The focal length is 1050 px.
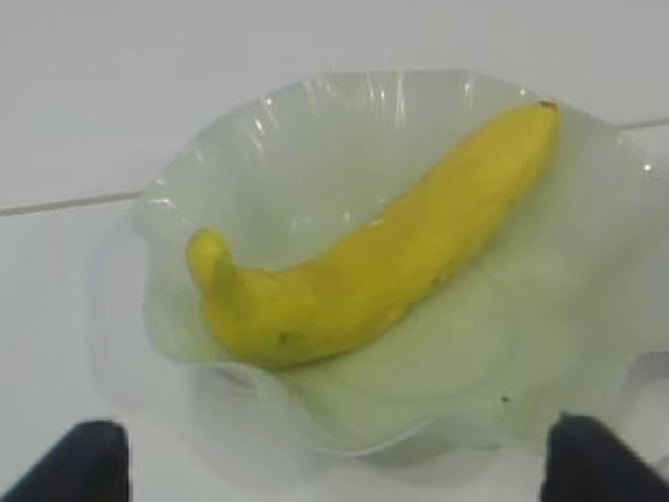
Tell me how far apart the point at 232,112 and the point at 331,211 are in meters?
0.06

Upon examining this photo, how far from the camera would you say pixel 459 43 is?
1.987ft

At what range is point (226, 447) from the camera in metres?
0.40

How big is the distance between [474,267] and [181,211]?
0.13 m

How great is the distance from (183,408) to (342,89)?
0.539 feet

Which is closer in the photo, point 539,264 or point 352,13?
point 539,264

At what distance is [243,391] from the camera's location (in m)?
0.42

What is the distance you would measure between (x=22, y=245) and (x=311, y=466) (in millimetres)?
180

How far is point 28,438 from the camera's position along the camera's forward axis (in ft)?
1.32

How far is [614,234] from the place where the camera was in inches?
17.18

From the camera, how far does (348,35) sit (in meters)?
0.61

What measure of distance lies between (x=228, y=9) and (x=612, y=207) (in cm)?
29.4

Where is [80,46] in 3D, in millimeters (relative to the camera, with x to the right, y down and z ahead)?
(-147, -119, 605)

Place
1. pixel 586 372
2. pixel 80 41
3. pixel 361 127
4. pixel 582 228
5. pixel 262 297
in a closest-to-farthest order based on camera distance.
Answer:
1. pixel 262 297
2. pixel 586 372
3. pixel 582 228
4. pixel 361 127
5. pixel 80 41

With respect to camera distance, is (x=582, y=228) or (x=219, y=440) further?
(x=582, y=228)

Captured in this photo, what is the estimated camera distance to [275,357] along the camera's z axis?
1.286 feet

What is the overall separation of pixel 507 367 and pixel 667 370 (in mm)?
64

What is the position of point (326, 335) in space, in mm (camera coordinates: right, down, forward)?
(-3, 32, 403)

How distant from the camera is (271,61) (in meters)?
0.59

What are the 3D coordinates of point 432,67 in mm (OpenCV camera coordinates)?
(54, -102, 586)

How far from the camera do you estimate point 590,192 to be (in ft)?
1.47

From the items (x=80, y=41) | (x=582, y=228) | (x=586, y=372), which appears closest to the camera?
(x=586, y=372)
